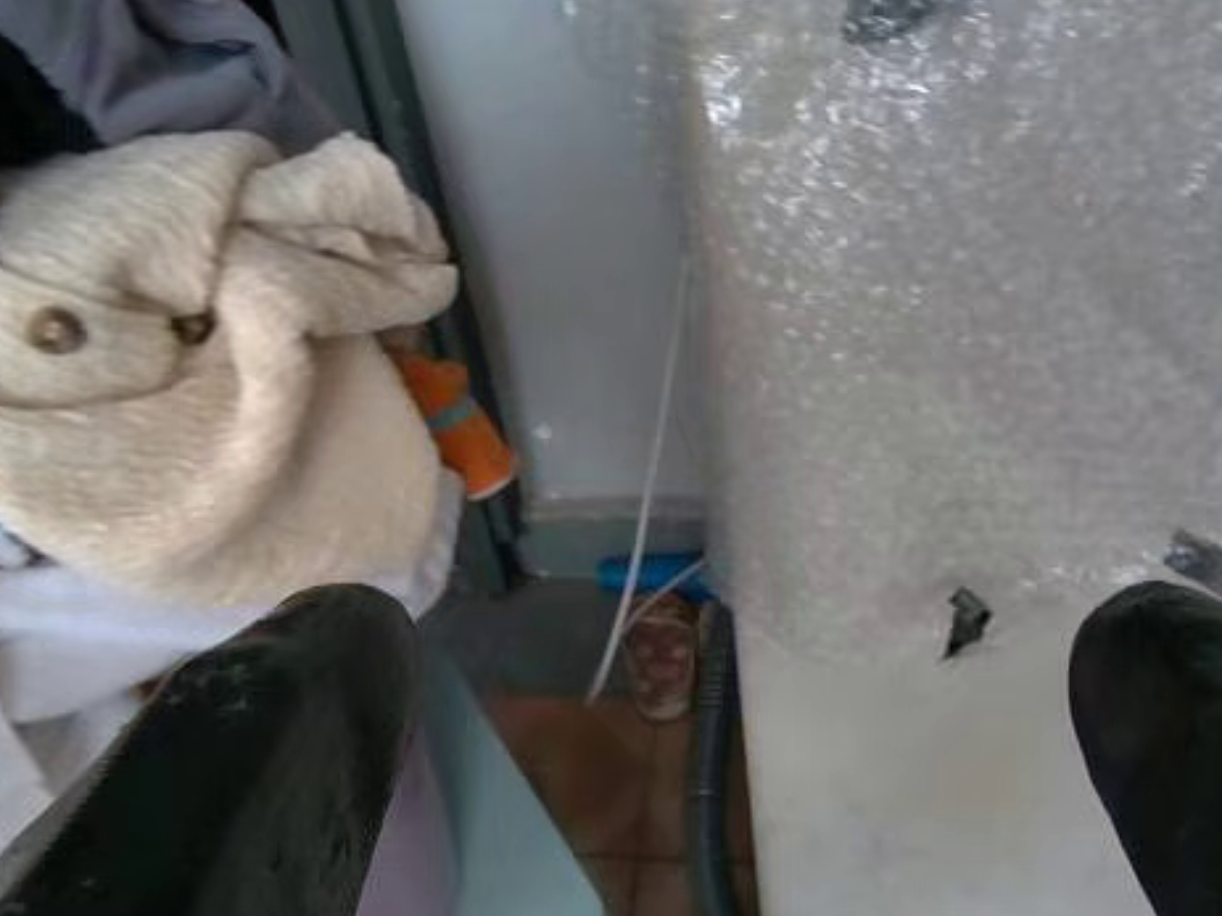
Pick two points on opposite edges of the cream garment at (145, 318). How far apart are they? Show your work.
True size ~ 12.7 cm
Edges: (145, 141), (145, 595)
Size in pixels = 595 - 141 = 454 px
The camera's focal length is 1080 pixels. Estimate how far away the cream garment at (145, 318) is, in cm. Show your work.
Distance = focal length * true size / size in pixels = 1080 * 12.7 / 454 = 30.2 cm
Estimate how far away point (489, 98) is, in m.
0.863
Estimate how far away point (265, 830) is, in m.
0.068
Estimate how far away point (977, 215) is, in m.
0.330
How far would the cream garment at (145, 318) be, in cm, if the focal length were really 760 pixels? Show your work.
Distance = focal length * true size / size in pixels = 760 * 12.7 / 454 = 21.3 cm
